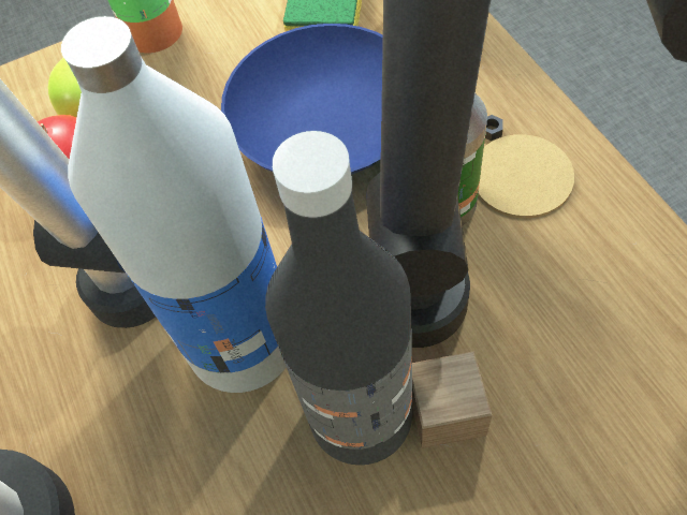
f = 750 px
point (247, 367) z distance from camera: 0.53 m
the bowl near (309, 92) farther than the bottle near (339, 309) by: 0.36 m
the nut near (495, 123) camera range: 0.67 m
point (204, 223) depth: 0.38 m
